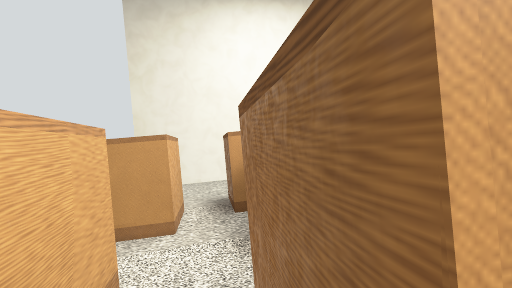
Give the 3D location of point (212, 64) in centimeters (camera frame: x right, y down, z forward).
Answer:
(-99.4, -181.7, 718.3)

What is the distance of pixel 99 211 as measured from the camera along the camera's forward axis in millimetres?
1573

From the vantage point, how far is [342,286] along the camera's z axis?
0.360 m

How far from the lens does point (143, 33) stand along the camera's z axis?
22.839 ft

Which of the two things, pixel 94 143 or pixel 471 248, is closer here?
pixel 471 248

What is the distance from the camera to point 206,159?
7134 millimetres

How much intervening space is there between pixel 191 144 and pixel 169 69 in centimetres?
174.8

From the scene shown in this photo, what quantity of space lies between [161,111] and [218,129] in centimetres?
132.1

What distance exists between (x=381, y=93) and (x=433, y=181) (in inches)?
3.18

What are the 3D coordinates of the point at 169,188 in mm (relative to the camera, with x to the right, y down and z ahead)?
(-791, 407, 2874)

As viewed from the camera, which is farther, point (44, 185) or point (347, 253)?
point (44, 185)

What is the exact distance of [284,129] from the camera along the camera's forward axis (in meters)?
0.560

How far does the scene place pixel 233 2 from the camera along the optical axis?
23.866ft

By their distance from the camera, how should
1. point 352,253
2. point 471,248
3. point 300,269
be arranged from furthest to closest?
point 300,269 → point 352,253 → point 471,248

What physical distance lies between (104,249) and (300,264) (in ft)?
4.576

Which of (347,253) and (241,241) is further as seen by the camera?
(241,241)

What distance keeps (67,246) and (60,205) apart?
0.539ft

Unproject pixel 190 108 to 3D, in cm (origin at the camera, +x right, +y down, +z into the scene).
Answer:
(-147.9, -80.2, 709.5)

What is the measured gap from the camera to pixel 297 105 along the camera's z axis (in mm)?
469

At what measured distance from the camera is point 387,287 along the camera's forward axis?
0.263 meters

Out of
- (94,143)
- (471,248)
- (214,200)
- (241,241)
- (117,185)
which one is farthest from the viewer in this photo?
(214,200)

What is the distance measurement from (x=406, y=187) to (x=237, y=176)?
132.98 inches

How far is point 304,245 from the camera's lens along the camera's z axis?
19.69 inches
